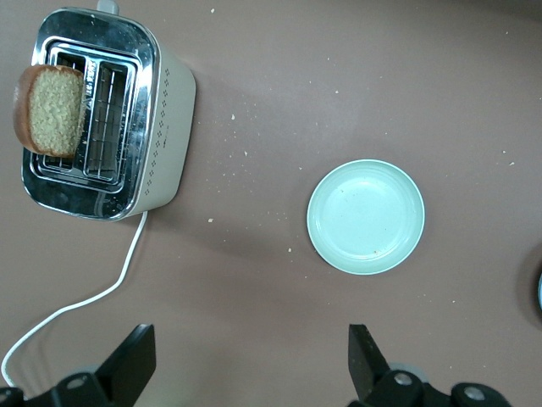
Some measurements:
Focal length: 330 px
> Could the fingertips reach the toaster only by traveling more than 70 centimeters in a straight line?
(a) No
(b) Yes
a
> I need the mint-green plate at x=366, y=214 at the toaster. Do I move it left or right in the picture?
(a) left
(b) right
a
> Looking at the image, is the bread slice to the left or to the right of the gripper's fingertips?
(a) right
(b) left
b
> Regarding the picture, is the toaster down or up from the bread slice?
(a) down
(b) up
a
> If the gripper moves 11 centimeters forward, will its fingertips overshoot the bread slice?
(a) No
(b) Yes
a
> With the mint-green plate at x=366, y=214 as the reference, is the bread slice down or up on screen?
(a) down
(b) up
b
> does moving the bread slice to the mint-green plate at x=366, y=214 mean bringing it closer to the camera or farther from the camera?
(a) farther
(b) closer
a
